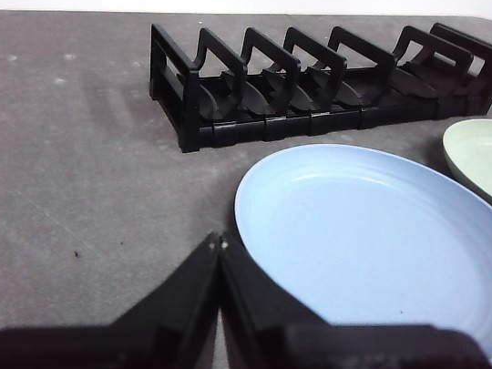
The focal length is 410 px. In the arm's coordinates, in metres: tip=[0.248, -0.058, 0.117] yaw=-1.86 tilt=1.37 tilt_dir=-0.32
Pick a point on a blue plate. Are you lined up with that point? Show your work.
Blue plate: at (376, 239)
Spot straight below the gripper: below the picture
Offset right in the picture ≈ 0.127 m
Offset up in the picture ≈ 0.126 m
Picture right, in the arm's axes = (cos(yaw), sin(yaw)) = (cos(-1.86), sin(-1.86)) = (-0.285, -0.958)
Picture up, in the arm's axes = (-sin(yaw), cos(yaw)) = (0.958, -0.285)
Move = offset right × picture right + offset up × picture up = 0.127 × (-0.285, -0.958) + 0.126 × (0.958, -0.285) = (0.085, -0.158) m
Target = tip + move = (0.248, -0.058) + (0.085, -0.158) = (0.333, -0.216) m
Distance to move = √(0.085² + (-0.158)²) = 0.179 m
Lined up (within 0.02 m)? 0.179 ≥ 0.02, so no
